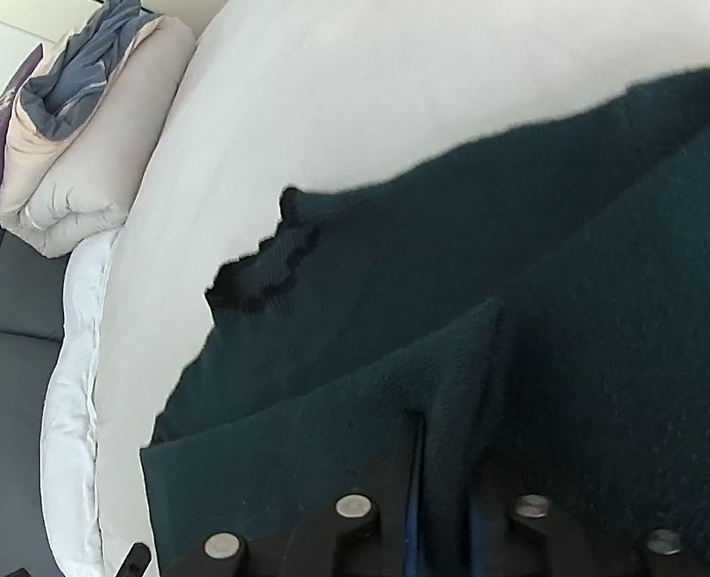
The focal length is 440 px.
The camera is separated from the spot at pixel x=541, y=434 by 10.6 cm.
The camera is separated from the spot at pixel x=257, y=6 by 67.6 cm.
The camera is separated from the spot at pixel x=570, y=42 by 15.0 cm.
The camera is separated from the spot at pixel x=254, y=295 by 26.2 cm.
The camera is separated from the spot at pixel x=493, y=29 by 18.8 cm.
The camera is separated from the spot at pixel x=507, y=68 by 17.4 cm.
